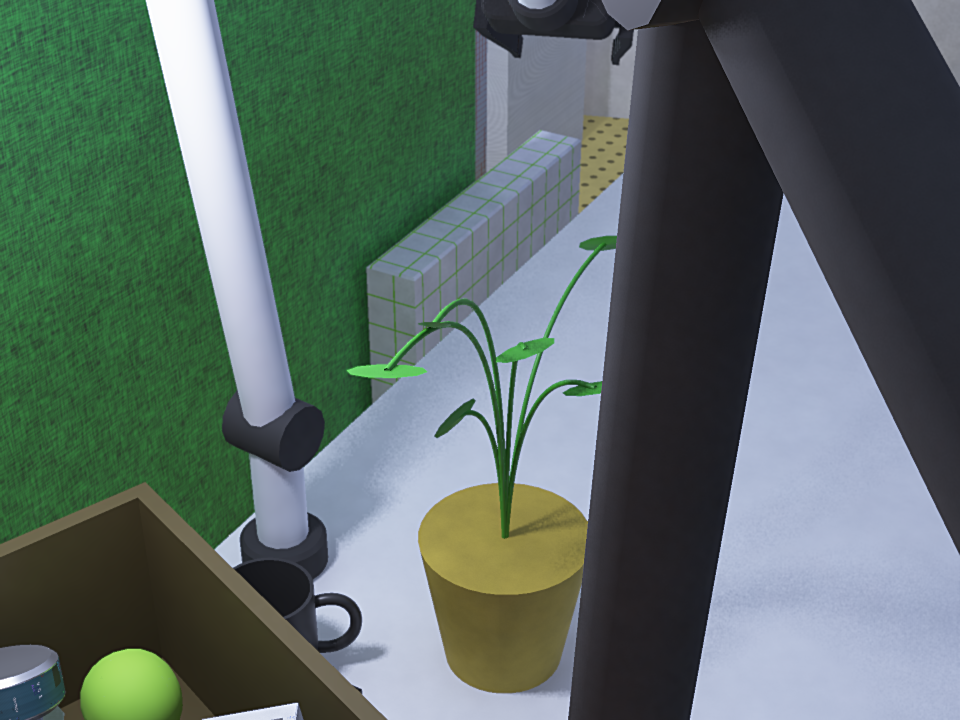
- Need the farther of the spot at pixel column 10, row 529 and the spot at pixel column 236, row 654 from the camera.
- That would be the spot at pixel column 10, row 529.
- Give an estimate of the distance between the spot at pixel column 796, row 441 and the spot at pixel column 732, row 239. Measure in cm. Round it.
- Roughly 94 cm in a straight line.
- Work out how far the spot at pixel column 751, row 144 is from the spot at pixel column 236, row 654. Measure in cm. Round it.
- Close to 67 cm.
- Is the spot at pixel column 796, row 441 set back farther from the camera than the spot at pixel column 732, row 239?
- Yep.
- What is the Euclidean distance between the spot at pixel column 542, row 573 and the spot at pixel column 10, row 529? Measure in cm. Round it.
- About 76 cm, straight-line.
